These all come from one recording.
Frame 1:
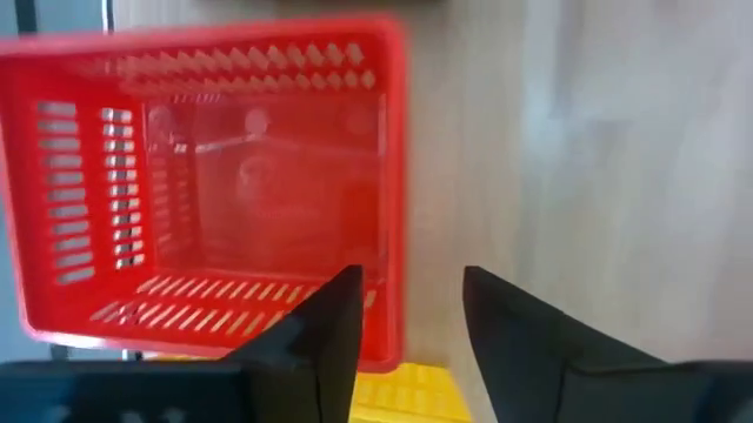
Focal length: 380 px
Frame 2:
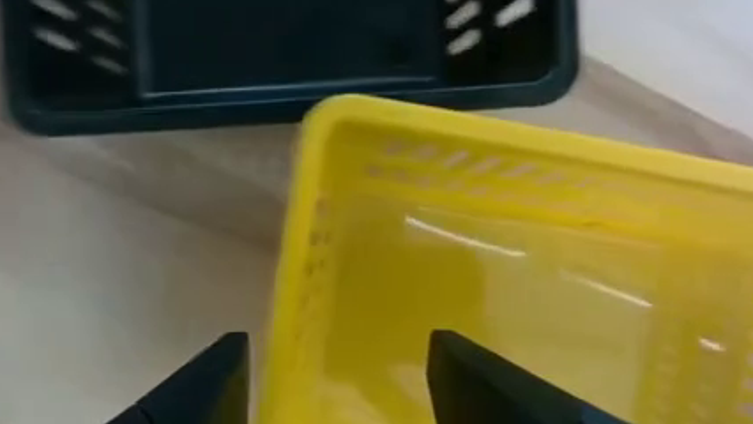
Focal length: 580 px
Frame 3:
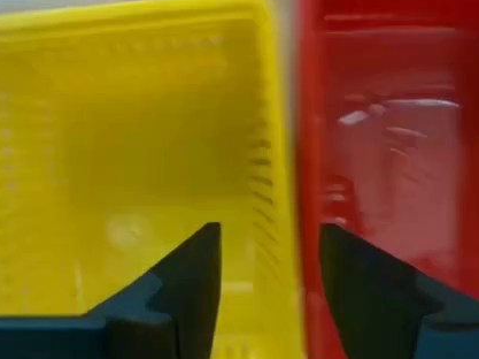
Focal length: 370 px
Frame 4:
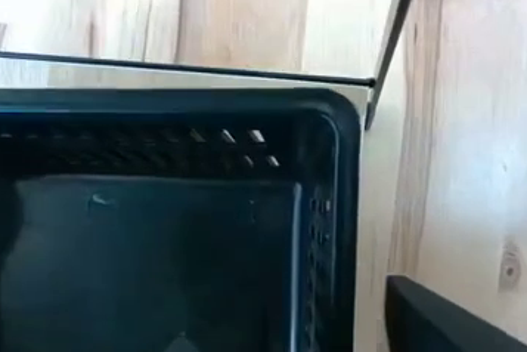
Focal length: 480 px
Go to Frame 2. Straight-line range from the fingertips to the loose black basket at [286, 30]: 10.9 cm.
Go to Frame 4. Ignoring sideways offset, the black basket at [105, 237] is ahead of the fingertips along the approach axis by 8.7 cm.
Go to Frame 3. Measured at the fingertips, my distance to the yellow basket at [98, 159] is 15.6 cm.
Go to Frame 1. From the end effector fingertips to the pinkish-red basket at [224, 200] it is 18.6 cm.
